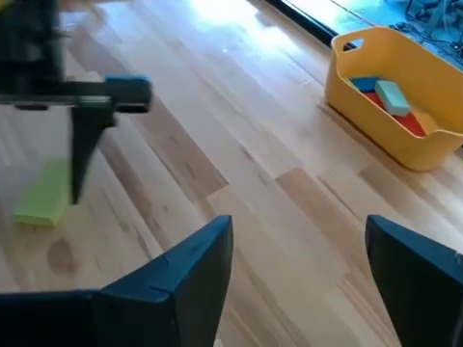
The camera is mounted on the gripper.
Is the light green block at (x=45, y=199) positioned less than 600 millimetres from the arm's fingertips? yes
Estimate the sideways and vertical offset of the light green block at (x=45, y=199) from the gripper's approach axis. 197 millimetres left, 53 millimetres down
